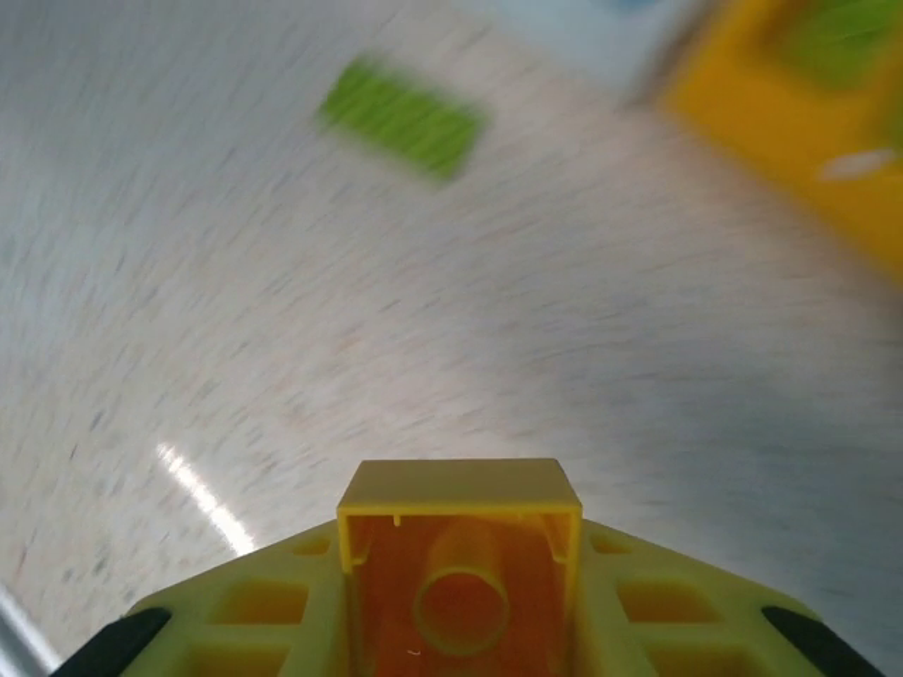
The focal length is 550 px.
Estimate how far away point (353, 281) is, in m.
0.228
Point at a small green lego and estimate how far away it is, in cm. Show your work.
Location: (409, 120)
Endpoints: (337, 82), (470, 150)
Size in the image = √((470 - 337)² + (150 - 82)²) = 149 px
Actual size ≈ 6.4 cm
Distance from the camera = focal length · actual size / size in the image = 550 · 6.4 / 149 = 23.6 cm
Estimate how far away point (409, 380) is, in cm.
22.0
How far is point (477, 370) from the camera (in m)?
0.219
